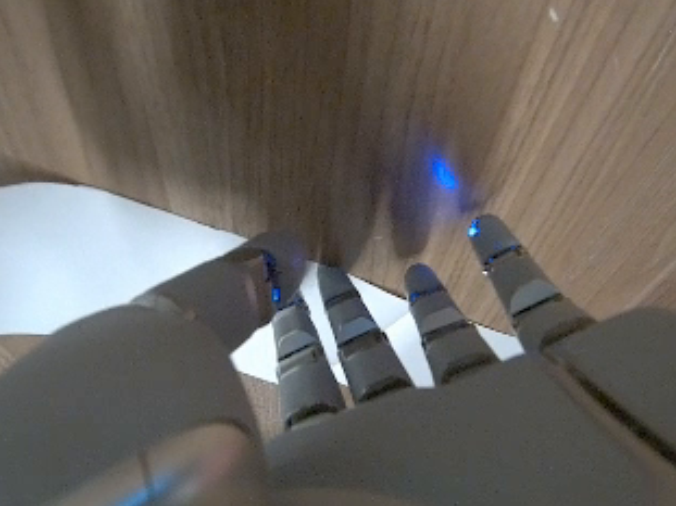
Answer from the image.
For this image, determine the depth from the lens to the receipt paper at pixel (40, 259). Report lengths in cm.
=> 13.0
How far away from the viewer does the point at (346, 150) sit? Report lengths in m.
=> 0.157
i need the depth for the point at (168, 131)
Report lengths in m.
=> 0.131
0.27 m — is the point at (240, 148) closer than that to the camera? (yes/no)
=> Yes
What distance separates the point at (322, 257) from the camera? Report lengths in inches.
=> 7.7
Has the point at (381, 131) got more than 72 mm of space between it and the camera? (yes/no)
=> Yes
